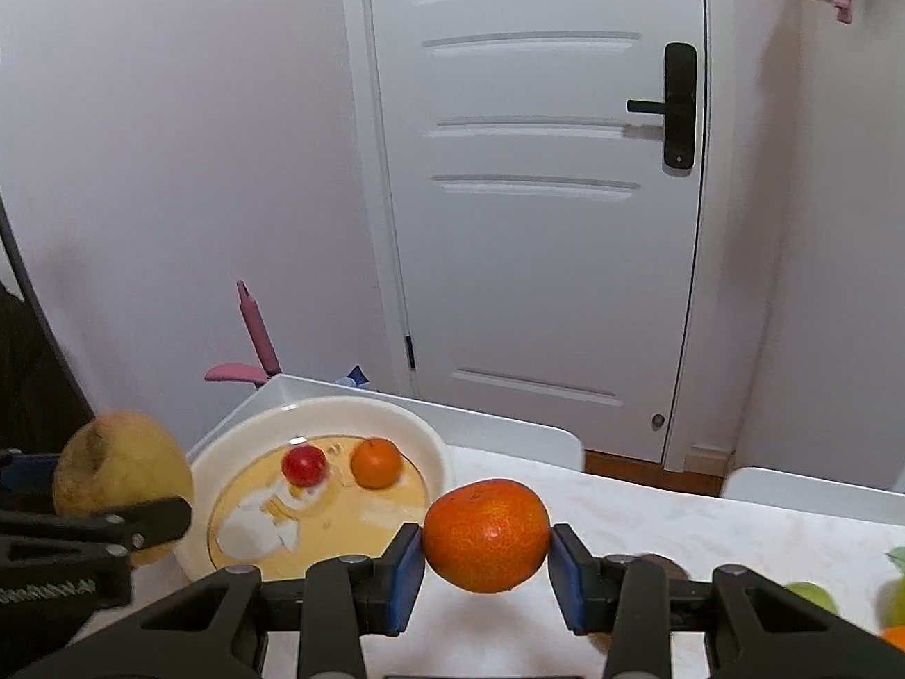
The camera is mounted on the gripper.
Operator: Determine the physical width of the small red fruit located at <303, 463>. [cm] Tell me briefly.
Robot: Roughly 3.3cm.
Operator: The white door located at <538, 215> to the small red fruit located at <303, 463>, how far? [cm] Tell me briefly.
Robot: 96.0cm
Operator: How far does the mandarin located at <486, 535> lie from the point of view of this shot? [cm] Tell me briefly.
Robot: Depth: 12.5cm.
